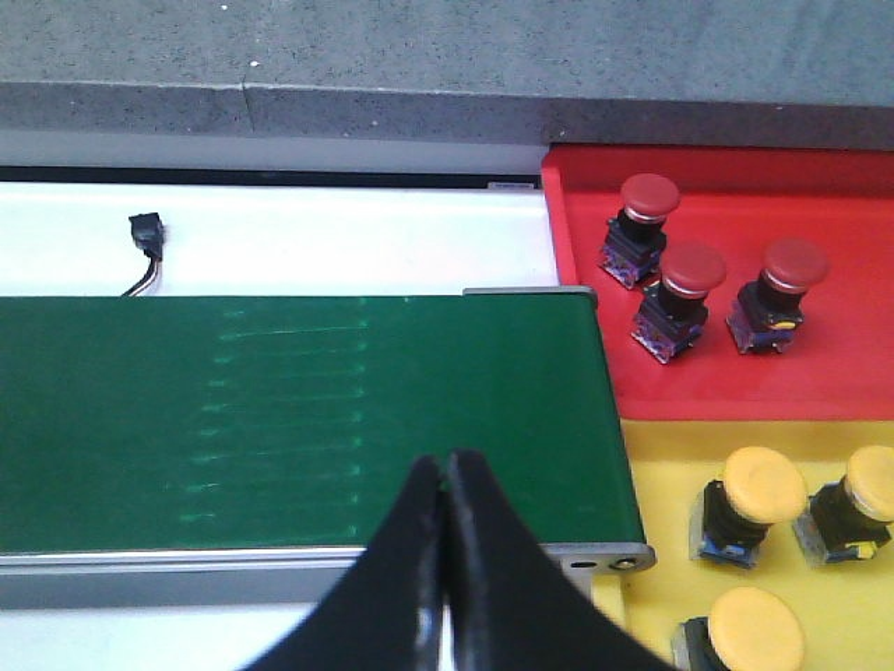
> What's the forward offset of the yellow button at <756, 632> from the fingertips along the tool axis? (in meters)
Something like 0.12 m.
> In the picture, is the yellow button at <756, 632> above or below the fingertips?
In the picture, the yellow button at <756, 632> is below the fingertips.
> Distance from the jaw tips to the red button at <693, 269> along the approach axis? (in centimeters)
About 29 cm.
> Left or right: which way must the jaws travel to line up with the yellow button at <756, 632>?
Hmm, right.
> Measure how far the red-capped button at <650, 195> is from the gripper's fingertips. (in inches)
The red-capped button at <650, 195> is 15 in away.
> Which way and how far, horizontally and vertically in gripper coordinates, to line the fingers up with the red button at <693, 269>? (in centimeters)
You'd move 14 cm right and 4 cm down.
